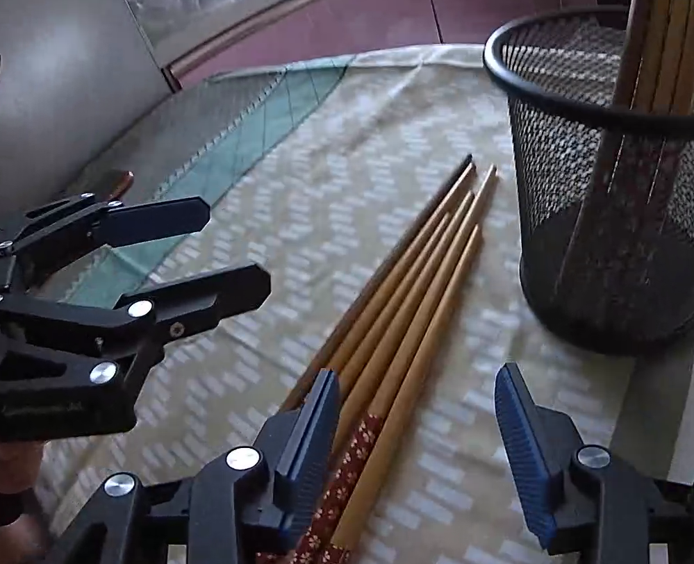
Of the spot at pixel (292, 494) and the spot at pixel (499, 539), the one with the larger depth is the spot at pixel (499, 539).
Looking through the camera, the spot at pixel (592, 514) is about 60 mm away.
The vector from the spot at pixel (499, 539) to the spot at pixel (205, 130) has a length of 430 mm.
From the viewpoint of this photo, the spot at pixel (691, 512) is 53 mm away.
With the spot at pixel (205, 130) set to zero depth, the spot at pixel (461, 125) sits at -152 mm.
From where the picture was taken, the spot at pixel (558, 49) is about 119 mm away.
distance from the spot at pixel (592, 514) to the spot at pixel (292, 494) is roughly 58 mm
